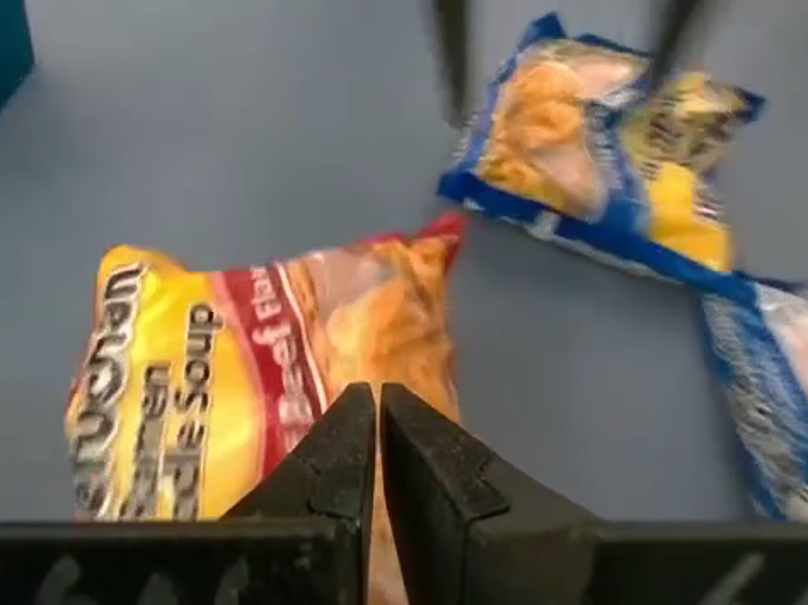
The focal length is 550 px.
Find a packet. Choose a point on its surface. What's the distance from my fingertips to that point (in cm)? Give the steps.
Where the fingertips would meet: pixel (378, 406), depth: about 11.0 cm
Packet: pixel (229, 348), depth: about 13.7 cm
Ahead = object depth - fingertip depth = 13.7 - 11.0 = 2.7 cm
Right of the fingertips: about -3.4 cm
Down from the fingertips: about -1.0 cm
Total distance = sqrt(ahead^2 + right^2 + down^2) = sqrt(2.7^2 + (-3.4)^2 + (-1.0)^2) = 4.5 cm
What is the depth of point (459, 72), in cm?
16.1
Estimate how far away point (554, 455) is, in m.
0.18
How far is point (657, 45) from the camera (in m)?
0.14
